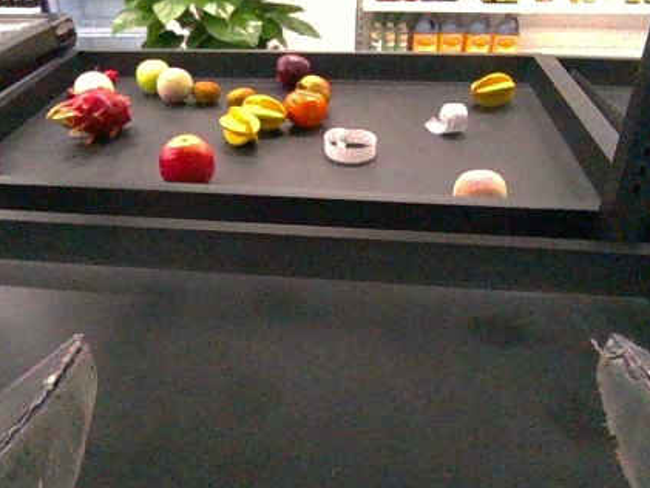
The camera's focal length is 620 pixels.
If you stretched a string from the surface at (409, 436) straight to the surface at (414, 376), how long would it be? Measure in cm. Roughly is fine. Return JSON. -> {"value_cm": 8}
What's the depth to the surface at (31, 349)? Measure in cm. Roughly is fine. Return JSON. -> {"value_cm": 70}
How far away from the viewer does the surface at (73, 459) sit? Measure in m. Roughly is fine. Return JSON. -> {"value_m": 0.09}
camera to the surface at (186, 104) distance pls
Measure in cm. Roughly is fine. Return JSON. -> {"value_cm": 138}
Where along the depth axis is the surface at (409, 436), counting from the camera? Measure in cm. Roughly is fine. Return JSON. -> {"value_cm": 62}
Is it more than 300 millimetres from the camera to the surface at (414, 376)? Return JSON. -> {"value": true}
